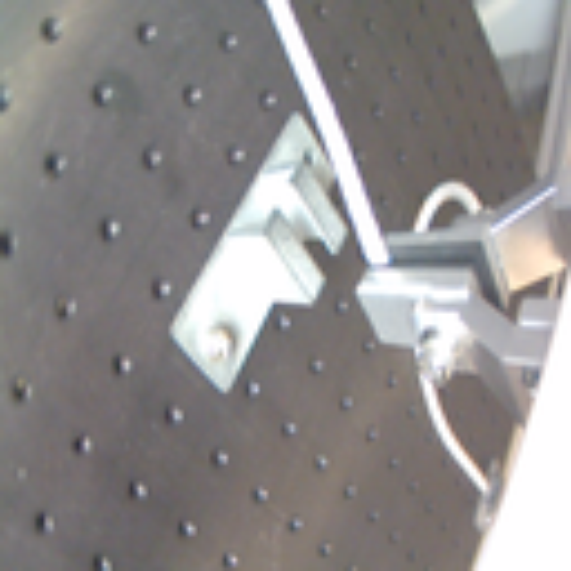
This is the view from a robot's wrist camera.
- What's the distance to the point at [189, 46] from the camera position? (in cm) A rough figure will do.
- 17 cm.
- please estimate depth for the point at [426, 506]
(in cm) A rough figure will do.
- 27 cm.
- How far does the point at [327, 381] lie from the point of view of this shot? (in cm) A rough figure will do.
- 21 cm.
